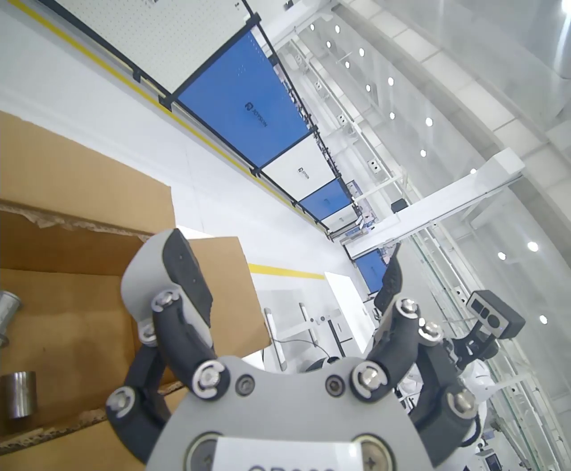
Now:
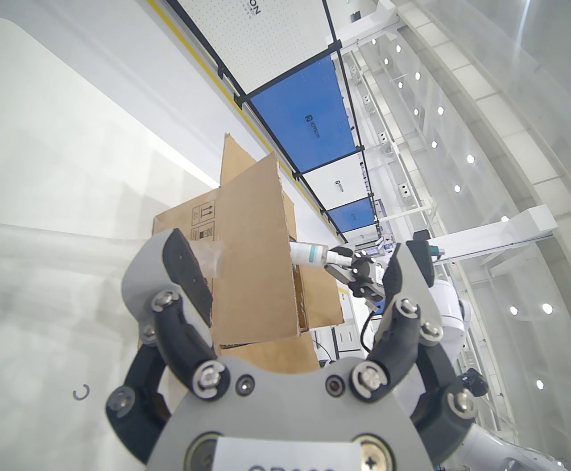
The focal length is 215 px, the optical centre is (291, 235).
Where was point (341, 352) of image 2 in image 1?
[342, 343]
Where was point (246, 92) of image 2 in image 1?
[171, 91]
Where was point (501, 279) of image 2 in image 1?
[483, 229]
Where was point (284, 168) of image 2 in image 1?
[240, 167]
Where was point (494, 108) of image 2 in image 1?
[441, 63]
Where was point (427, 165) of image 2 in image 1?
[388, 137]
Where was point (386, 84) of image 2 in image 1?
[333, 67]
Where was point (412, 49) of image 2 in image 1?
[350, 26]
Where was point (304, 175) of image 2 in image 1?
[263, 169]
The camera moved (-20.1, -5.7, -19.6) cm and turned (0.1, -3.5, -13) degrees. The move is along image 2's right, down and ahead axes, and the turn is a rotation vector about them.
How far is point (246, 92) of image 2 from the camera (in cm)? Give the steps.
In image 1: (171, 91)
Lens distortion: too large to triangulate
Depth ~ 219.7 cm
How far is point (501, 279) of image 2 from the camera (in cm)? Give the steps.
In image 1: (483, 229)
Lens distortion: too large to triangulate
Depth ~ 484.3 cm
